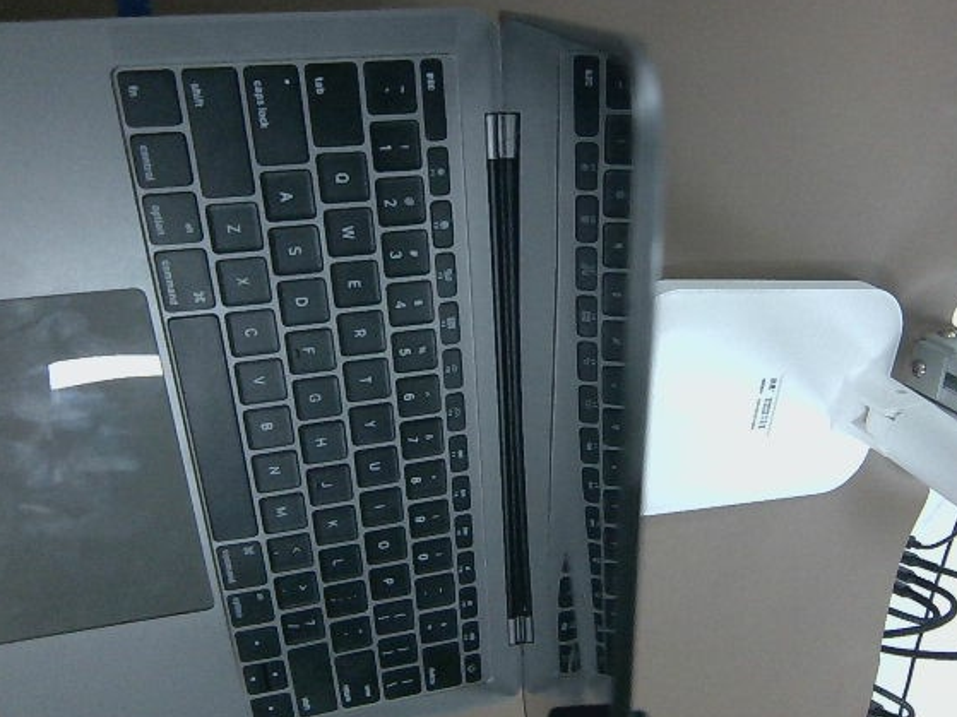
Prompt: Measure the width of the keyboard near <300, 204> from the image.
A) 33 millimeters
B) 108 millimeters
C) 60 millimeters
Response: B

